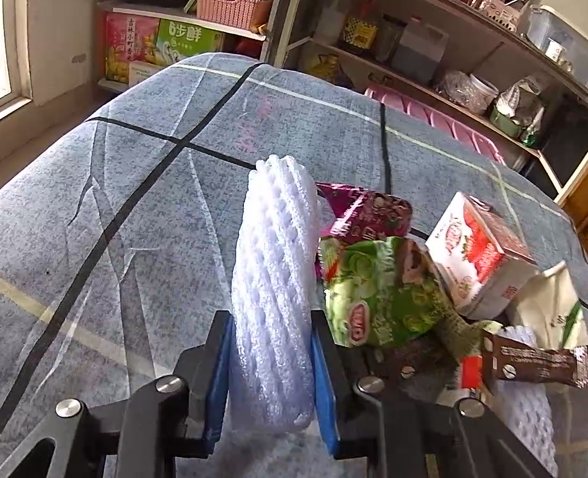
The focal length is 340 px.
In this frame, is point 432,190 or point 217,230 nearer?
point 217,230

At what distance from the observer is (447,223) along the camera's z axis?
220 mm

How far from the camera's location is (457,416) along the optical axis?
6.6 cm

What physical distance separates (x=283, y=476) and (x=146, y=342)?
84mm

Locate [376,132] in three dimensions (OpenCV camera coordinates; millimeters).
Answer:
(88, -112, 337)

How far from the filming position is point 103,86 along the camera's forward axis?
108.6 cm

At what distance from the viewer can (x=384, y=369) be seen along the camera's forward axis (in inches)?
6.00

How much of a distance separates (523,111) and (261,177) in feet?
4.124

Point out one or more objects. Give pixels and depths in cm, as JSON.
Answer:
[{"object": "table", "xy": [57, 233], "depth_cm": 15.2}]

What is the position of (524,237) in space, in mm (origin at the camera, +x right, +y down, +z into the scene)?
(246, -1, 298)

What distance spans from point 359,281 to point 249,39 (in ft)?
3.255

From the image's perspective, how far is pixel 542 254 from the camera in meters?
0.289

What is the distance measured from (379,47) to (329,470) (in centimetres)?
123.6

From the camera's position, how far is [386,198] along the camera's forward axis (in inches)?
7.08

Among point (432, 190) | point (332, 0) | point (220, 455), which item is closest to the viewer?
point (220, 455)

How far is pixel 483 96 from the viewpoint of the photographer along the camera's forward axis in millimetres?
982

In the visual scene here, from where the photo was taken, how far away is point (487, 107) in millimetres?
1038

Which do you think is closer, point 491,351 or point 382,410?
point 382,410
